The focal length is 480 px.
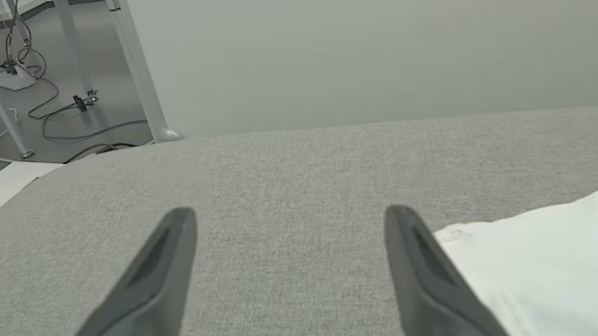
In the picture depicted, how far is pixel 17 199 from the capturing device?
40.1 centimetres

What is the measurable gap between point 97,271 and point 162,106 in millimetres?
439

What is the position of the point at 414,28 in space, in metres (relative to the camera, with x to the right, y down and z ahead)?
(0.134, -0.162, 0.569)

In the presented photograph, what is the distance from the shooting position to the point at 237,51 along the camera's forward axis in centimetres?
61.6

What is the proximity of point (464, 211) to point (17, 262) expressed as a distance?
28.5cm

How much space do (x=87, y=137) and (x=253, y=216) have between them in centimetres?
116.0

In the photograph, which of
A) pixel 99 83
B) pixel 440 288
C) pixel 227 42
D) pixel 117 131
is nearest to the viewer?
pixel 440 288

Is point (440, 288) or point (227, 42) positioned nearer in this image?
point (440, 288)

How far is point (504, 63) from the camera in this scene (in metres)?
0.576

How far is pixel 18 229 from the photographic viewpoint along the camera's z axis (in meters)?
0.341

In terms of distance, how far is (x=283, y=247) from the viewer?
0.873ft

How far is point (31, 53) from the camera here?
6.553 feet

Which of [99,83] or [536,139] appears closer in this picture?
[536,139]

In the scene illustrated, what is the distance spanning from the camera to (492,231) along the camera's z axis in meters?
0.247

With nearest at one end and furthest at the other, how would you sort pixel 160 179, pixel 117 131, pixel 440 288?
pixel 440 288, pixel 160 179, pixel 117 131

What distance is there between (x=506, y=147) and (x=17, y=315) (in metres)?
0.325

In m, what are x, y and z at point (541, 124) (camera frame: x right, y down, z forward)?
(0.178, -0.032, 0.360)

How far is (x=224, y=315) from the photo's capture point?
0.231m

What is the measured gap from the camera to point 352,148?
0.358m

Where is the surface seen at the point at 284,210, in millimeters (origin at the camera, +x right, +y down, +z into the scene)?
(-9, 27, 297)

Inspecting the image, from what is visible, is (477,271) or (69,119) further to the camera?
(69,119)

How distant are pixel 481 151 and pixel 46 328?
29.0cm
